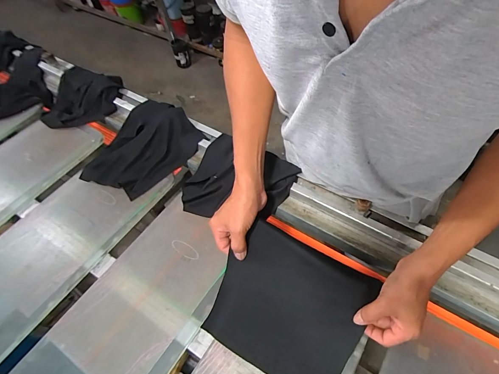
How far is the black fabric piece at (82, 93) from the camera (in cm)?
72.7
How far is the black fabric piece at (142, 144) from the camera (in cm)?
62.9
